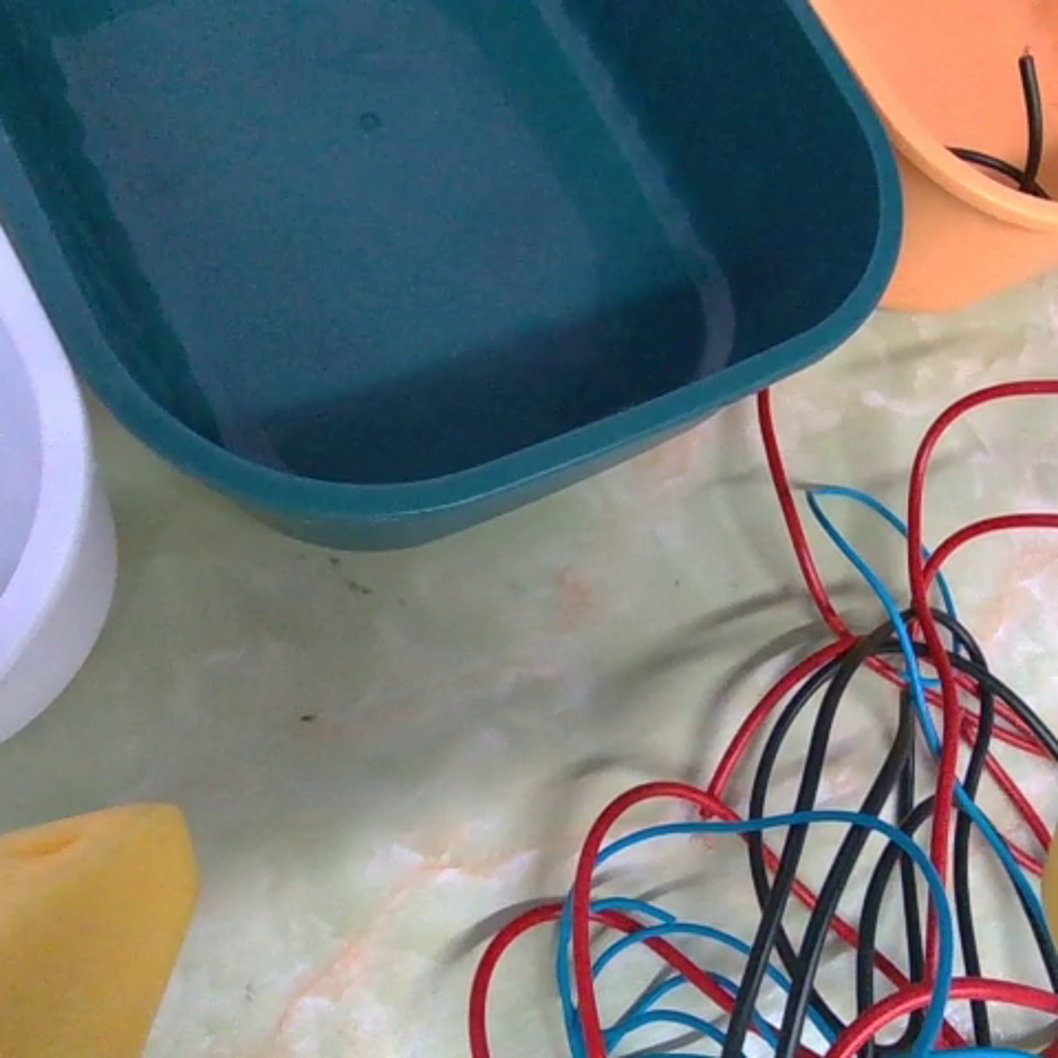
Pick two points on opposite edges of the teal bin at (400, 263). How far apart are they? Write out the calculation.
Physical span ≈ 15.2 cm
Edges: (31, 274), (889, 274)
Span in pixels = 889 - 31 = 858 px
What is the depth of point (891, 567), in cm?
23.2
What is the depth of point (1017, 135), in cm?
28.8
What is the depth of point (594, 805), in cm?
19.5
